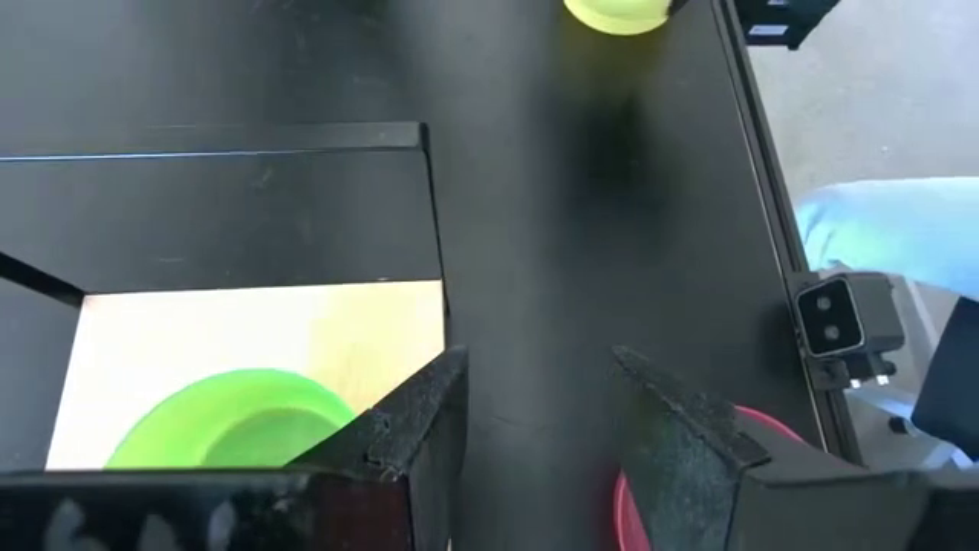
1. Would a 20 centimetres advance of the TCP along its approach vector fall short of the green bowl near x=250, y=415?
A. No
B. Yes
A. No
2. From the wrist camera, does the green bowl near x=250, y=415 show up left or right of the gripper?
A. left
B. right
A. left
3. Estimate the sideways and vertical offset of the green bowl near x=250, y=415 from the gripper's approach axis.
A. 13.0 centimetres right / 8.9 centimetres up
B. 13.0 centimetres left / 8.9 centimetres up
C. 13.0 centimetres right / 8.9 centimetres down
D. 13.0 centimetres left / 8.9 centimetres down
D. 13.0 centimetres left / 8.9 centimetres down
